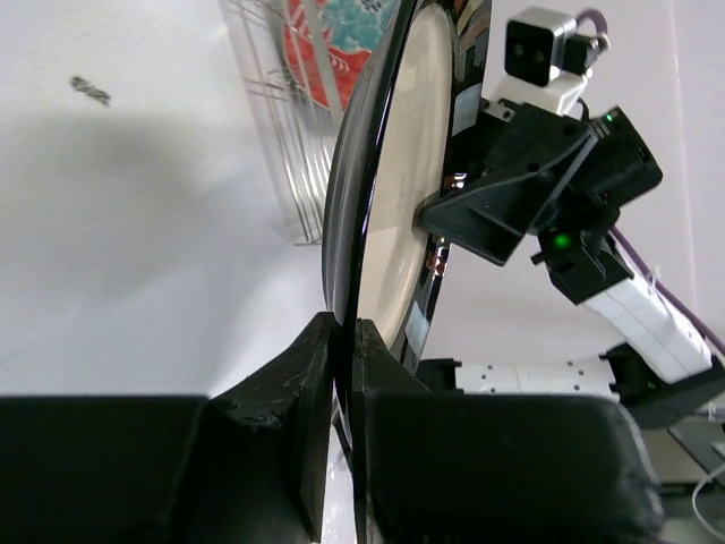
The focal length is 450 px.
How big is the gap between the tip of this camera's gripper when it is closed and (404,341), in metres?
0.12

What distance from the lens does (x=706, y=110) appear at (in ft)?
2.21

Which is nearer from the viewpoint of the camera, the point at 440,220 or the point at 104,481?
the point at 104,481

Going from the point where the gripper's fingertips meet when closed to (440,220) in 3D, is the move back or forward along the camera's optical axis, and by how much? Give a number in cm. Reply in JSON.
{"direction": "forward", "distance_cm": 10.9}

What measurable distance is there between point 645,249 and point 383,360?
809 mm

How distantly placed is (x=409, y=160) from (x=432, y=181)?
0.04 meters

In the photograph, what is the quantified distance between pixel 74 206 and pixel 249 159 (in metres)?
0.24

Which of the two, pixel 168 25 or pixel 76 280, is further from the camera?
pixel 168 25

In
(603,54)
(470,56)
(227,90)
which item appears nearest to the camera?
(470,56)

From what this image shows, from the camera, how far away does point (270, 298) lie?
479 millimetres

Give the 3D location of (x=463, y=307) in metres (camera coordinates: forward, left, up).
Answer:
(0.887, -0.201, -0.063)

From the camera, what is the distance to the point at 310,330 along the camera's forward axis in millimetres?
126

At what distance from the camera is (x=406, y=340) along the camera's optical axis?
26.6 centimetres

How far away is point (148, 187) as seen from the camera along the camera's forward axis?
0.34m

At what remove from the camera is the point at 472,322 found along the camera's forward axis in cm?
89.2

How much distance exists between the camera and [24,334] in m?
0.23

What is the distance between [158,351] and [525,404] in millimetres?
325

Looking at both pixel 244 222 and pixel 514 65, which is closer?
pixel 514 65

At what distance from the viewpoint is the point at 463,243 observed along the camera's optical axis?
28.0 cm

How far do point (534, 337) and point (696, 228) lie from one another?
324 millimetres

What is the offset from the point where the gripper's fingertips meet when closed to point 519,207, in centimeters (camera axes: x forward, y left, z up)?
(13.4, -10.6, 6.0)

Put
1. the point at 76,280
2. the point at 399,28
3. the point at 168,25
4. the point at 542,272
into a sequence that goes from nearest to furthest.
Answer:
the point at 399,28, the point at 76,280, the point at 168,25, the point at 542,272

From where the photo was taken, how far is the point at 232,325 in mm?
405

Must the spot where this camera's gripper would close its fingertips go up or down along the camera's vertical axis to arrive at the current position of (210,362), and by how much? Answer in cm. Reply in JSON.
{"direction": "down", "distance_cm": 5.4}

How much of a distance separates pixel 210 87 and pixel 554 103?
12.88 inches

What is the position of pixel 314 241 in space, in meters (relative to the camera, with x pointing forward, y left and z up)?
(0.613, 0.066, 0.047)

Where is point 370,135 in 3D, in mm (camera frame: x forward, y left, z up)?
(120, -2, 38)
